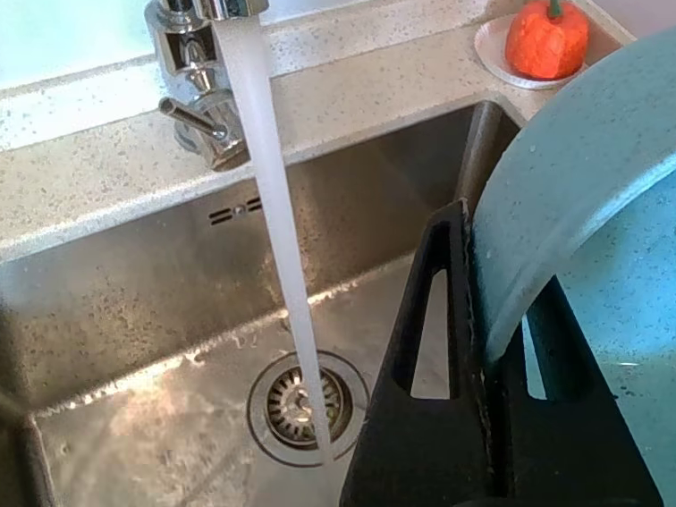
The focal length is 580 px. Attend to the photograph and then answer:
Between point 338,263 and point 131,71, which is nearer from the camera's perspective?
point 131,71

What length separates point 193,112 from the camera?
1.143 feet

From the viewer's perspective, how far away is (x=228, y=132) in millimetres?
393

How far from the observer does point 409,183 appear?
0.566 metres

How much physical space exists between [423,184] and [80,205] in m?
0.302

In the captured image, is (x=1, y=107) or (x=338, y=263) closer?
(x=1, y=107)

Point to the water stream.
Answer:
(279,232)

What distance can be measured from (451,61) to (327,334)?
30.1cm

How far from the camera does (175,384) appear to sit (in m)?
0.584

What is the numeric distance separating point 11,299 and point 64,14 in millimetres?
208

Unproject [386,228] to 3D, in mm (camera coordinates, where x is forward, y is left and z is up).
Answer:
(606, -52, 26)

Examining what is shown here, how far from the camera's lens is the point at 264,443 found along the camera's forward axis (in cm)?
55.4

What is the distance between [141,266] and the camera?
1.606 ft

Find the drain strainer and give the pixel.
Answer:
(307, 408)

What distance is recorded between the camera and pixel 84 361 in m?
0.546

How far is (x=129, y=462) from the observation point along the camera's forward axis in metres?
0.547

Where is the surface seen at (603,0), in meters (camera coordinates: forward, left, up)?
(0.522, -0.252, 0.242)

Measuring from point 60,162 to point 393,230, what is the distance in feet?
1.010
